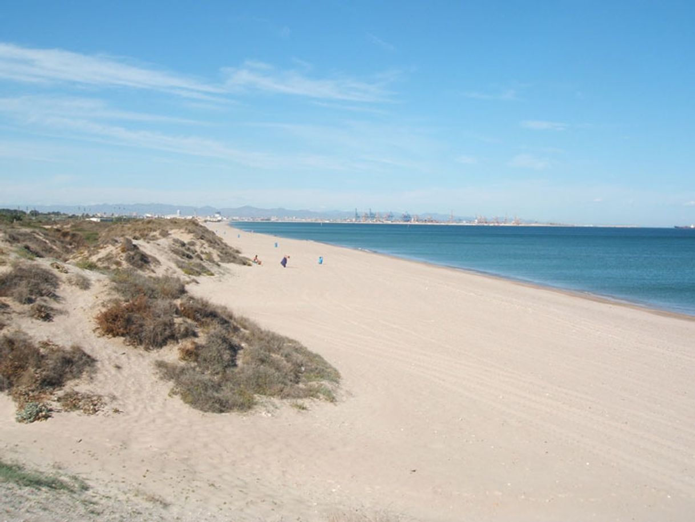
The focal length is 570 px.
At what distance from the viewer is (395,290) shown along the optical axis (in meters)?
27.4

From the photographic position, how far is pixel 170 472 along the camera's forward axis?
7.11 metres

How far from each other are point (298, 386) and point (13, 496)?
5.96 m

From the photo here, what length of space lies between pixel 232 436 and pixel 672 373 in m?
11.5

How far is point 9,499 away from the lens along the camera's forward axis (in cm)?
538

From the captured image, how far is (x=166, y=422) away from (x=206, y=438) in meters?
0.82

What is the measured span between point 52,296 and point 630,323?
19884mm

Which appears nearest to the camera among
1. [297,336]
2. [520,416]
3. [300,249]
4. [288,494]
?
[288,494]

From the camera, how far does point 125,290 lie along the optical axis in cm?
1259

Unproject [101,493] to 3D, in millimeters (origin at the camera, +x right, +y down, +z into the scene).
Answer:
(-2628, 2482, 6109)

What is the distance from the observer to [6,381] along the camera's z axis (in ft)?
28.8

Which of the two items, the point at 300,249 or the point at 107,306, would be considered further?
the point at 300,249

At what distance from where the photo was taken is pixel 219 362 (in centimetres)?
1091

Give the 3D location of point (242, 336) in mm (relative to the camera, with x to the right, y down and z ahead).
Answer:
(-2316, 1673, 12633)

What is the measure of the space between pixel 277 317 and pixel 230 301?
3480 millimetres

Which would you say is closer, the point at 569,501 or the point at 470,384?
the point at 569,501

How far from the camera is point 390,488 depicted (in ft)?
24.6

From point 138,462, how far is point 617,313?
22664 mm

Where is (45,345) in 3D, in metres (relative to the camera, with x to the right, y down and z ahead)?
(-5.23, 1.46, 9.90)

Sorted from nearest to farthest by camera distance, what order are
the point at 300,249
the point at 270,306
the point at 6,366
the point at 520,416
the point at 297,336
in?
the point at 6,366 < the point at 520,416 < the point at 297,336 < the point at 270,306 < the point at 300,249

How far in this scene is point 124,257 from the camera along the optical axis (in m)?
24.1

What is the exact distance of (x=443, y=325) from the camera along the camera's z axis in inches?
749

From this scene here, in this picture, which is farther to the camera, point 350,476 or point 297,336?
point 297,336
